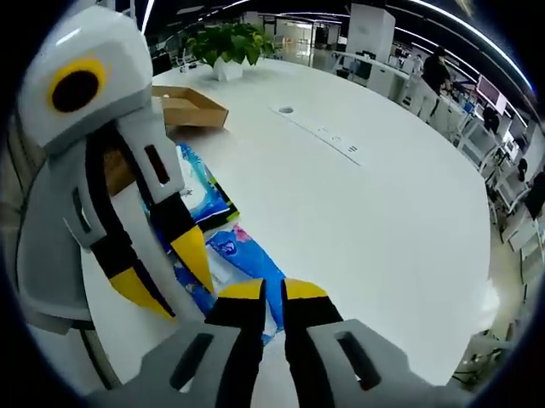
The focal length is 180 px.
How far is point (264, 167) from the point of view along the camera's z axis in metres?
0.306

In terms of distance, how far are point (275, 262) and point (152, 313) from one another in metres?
0.181

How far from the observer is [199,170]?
0.251m

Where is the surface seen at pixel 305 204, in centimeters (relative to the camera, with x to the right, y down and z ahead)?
(4.7, 0.5, 26.1)

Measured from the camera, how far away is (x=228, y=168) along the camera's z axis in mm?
303

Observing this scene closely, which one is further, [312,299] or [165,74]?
[165,74]

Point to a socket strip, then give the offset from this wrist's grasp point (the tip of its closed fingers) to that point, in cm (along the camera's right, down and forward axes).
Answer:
[336, 141], offset (12.6, -18.4, 22.9)

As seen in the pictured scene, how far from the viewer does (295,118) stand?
0.412m

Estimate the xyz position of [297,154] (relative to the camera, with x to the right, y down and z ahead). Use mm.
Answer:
(45, -88, 327)

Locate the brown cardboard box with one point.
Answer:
(192, 106)

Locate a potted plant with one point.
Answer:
[226, 42]

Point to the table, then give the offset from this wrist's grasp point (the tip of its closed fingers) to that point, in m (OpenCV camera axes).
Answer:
[384, 221], offset (0.163, -0.023, 0.115)

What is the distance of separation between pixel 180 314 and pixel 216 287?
3.62 inches

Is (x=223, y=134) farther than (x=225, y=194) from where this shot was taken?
Yes

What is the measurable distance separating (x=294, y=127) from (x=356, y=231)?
0.272 metres

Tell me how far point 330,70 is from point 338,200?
4.656m

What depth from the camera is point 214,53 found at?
474 mm

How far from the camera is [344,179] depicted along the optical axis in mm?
291

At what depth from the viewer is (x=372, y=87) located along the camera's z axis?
84.10 inches

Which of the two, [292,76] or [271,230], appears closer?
[271,230]

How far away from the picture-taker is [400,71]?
1.882m
